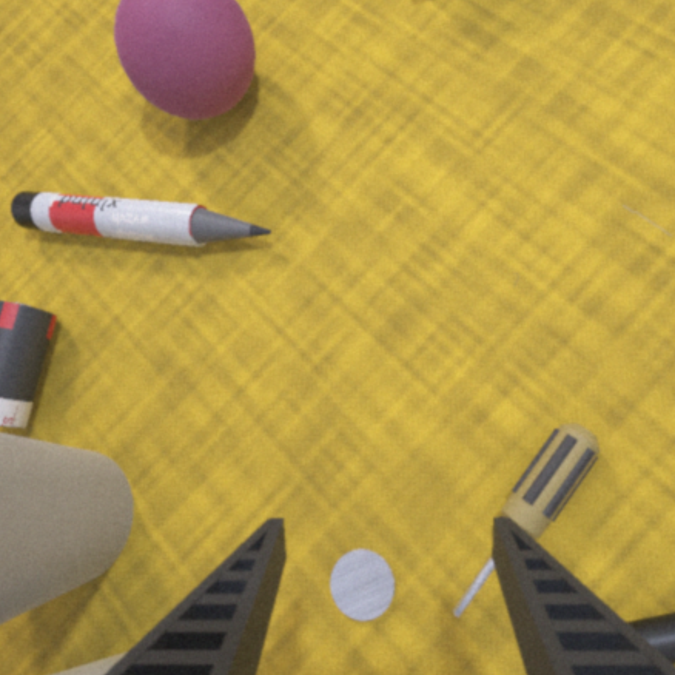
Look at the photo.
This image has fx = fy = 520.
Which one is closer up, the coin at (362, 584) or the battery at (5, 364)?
The coin.
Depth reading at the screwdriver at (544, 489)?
6.3 inches.
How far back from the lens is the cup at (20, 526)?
6.1 inches.
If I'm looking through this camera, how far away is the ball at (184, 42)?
7.9 inches.
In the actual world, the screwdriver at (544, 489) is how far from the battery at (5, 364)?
8.3 inches.
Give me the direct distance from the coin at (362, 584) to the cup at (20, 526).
4.3 inches.
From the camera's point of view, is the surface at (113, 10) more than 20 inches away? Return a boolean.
False
